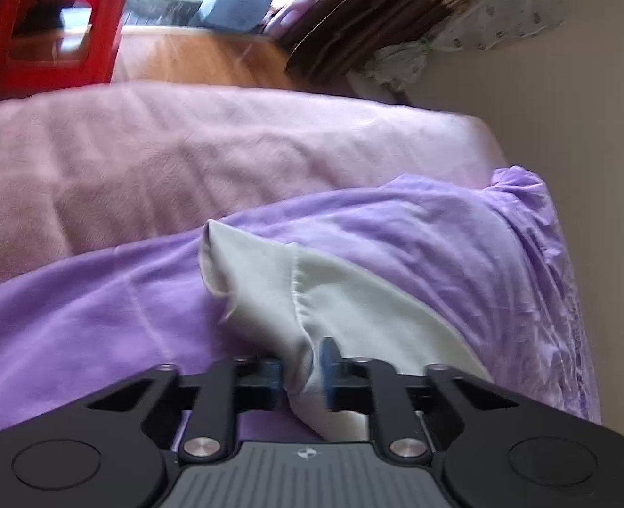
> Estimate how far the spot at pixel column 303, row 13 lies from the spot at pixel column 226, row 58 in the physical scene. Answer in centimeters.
Close to 41.9 centimeters.
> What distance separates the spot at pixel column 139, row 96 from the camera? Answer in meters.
The spot at pixel column 139, row 96 sits about 0.267 meters away.
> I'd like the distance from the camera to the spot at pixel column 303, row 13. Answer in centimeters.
The spot at pixel column 303, row 13 sits about 116.9 centimeters away.
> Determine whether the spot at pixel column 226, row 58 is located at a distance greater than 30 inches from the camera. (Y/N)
Y
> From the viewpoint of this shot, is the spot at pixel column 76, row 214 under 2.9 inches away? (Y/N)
N
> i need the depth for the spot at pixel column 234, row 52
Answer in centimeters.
106.9 centimeters.
